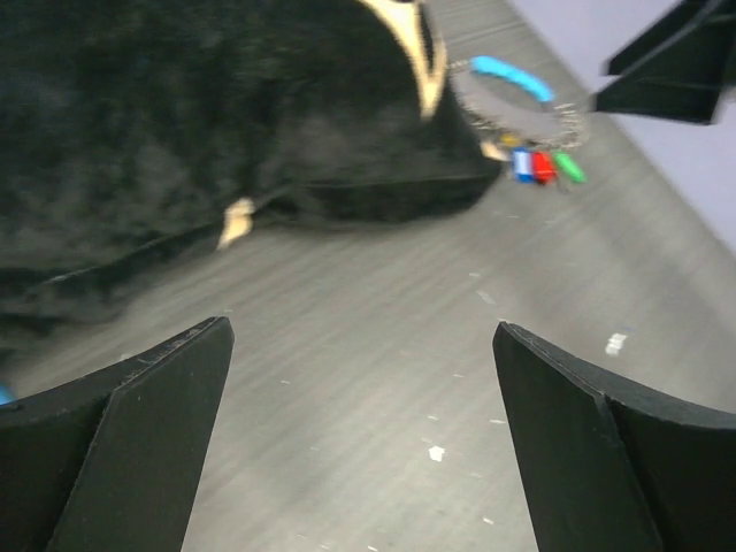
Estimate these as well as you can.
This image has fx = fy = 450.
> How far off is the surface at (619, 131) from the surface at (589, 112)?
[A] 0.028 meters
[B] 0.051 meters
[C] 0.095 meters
B
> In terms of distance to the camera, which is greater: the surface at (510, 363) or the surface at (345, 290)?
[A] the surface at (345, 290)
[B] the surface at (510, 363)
A
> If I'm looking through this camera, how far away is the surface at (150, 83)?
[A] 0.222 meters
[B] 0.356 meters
A
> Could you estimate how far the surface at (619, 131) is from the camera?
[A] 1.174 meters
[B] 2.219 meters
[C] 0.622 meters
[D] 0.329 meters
C
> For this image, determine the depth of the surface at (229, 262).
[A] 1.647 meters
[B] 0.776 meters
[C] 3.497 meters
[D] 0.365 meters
D
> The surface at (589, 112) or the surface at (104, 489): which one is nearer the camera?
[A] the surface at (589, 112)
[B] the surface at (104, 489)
B
